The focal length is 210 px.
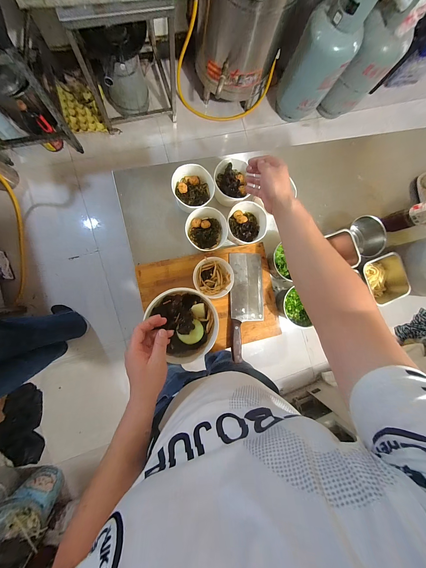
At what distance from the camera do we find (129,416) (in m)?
0.356

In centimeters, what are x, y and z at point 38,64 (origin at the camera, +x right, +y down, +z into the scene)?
(-93.2, -117.4, 112.5)

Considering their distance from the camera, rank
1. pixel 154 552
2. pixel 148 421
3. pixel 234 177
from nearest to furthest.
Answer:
pixel 154 552
pixel 148 421
pixel 234 177

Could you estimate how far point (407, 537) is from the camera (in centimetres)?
14.1

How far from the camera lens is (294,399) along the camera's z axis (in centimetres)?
152.0

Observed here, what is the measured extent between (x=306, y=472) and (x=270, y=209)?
41.5 cm

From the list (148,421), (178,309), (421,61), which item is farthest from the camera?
(421,61)

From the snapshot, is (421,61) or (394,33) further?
(421,61)

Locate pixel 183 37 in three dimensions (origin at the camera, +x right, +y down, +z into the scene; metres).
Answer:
(-0.169, -1.396, 1.190)

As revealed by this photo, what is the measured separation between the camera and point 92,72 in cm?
127.9

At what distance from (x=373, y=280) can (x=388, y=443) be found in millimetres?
651

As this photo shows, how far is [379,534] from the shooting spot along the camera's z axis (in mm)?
148

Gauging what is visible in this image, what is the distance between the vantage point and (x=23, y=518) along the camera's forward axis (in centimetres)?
108.0

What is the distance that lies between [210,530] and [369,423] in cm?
17.9

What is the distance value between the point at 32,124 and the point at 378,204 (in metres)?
1.774

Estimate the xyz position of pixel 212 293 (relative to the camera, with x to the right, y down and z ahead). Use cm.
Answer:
(-0.2, 2.8, 61.0)

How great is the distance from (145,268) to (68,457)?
147.0 centimetres

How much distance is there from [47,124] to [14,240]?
71.7 cm

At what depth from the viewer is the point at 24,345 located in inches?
34.51

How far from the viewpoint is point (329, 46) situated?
43.82 inches

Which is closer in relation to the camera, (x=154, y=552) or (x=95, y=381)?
(x=154, y=552)

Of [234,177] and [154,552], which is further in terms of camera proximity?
[234,177]

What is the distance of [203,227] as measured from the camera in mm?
611
